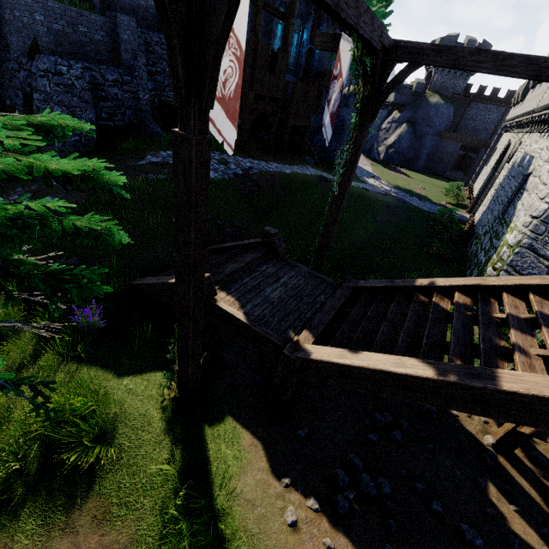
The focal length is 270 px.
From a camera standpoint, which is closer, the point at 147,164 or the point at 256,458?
the point at 256,458

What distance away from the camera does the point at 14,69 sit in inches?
528

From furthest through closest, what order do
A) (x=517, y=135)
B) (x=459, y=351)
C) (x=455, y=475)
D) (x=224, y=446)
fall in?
(x=517, y=135) > (x=455, y=475) > (x=224, y=446) > (x=459, y=351)

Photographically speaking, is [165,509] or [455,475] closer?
[165,509]

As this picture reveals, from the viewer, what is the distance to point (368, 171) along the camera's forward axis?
36.0 meters

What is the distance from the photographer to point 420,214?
892 inches

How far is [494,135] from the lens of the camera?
44.0 metres

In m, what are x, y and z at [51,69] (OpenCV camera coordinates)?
(-9.67, -8.85, 11.88)

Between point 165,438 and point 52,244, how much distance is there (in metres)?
6.89

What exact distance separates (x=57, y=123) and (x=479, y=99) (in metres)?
59.0

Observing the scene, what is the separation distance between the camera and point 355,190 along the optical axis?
862 inches

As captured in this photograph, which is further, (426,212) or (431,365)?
(426,212)

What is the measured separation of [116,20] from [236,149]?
315 inches

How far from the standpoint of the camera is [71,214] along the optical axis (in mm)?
8961

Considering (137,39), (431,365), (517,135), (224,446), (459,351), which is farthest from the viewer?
(517,135)

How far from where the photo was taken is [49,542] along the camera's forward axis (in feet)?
12.3

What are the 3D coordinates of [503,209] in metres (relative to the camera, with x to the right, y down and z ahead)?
(11.70, -3.30, 14.00)

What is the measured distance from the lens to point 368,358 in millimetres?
4352

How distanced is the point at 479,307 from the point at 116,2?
21667 millimetres

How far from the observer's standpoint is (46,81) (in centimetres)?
1195

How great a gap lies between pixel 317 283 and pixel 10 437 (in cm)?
661

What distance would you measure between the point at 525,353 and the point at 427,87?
57791mm

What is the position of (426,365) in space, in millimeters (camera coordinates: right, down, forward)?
(2160, 1296, 3895)
